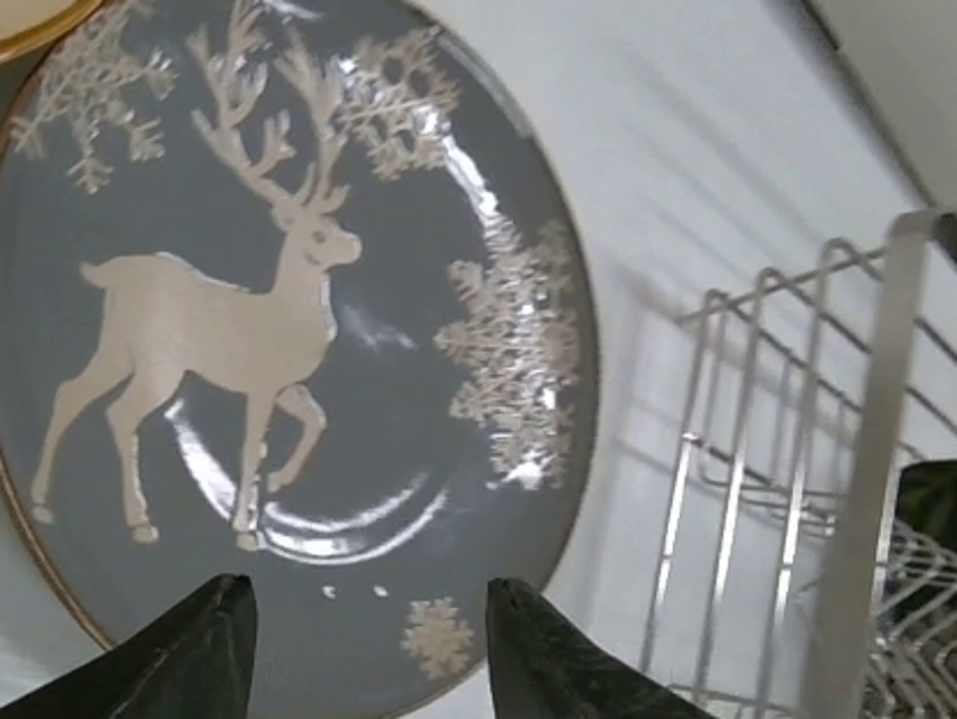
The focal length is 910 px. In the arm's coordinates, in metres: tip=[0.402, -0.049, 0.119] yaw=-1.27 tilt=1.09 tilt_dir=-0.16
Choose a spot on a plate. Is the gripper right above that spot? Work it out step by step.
Plate: pixel (280, 317)
Going straight down, the gripper lands at: (131, 569)
Gap right in the picture ~ 0.045 m
Gap up in the picture ~ 0.069 m
Picture right, in the arm's axes = (cos(yaw), sin(yaw)) = (cos(-1.27), sin(-1.27)) = (0.296, -0.955)
Picture up, in the arm's axes = (-sin(yaw), cos(yaw)) = (0.955, 0.296)
Move = gap right * picture right + gap up * picture up = 0.045 * (0.296, -0.955) + 0.069 * (0.955, 0.296) = (0.079, -0.023) m
New position = tip + move = (0.402, -0.049) + (0.079, -0.023) = (0.481, -0.072) m
Length of the move = sqrt(0.079**2 + (-0.023)**2) = 0.082 m
Lined up (within 0.02 m)? 0.082 >= 0.02, so no
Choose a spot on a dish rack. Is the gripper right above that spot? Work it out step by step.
Dish rack: pixel (835, 629)
Going straight down, the gripper lands at: (131, 569)
Gap right in the picture ~ 0.188 m
Gap up in the picture ~ -0.023 m
Picture right, in the arm's axes = (cos(yaw), sin(yaw)) = (cos(-1.27), sin(-1.27)) = (0.296, -0.955)
Picture up, in the arm's axes = (-sin(yaw), cos(yaw)) = (0.955, 0.296)
Move = gap right * picture right + gap up * picture up = 0.188 * (0.296, -0.955) + (-0.023) * (0.955, 0.296) = (0.034, -0.186) m
New position = tip + move = (0.402, -0.049) + (0.034, -0.186) = (0.436, -0.235) m
Length of the move = sqrt(0.034**2 + (-0.186)**2) = 0.189 m
Lined up (within 0.02 m)? 0.189 >= 0.02, so no
